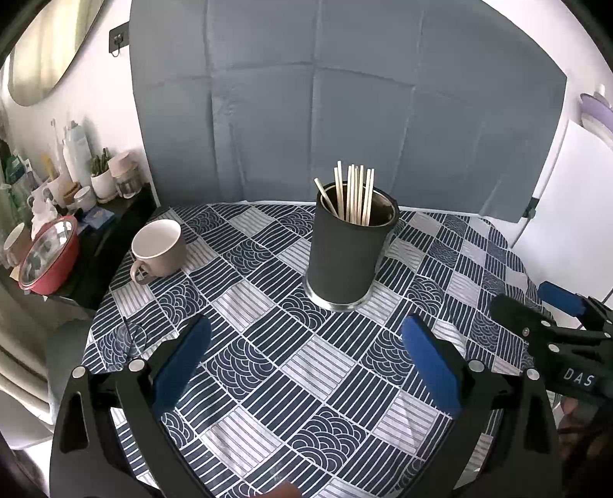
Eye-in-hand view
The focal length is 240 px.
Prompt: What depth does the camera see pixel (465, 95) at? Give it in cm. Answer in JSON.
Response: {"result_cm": 35.6}

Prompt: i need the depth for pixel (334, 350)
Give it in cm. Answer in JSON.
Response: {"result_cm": 31.1}

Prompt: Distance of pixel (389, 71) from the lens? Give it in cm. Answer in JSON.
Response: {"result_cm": 34.2}

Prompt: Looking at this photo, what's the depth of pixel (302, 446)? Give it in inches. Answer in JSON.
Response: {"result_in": 8.3}

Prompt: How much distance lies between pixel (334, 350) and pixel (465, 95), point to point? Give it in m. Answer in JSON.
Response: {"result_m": 0.581}

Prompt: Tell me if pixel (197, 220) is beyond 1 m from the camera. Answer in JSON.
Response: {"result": false}

